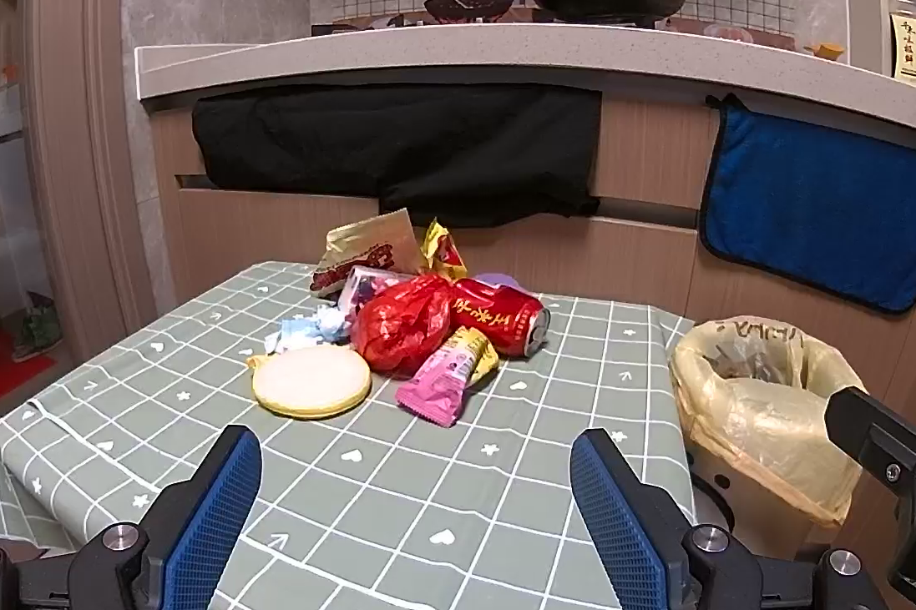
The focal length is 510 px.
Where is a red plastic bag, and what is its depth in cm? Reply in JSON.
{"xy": [404, 320], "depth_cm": 45.9}
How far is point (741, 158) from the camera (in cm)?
49.7
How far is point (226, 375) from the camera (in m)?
0.478
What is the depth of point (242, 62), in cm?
70.4
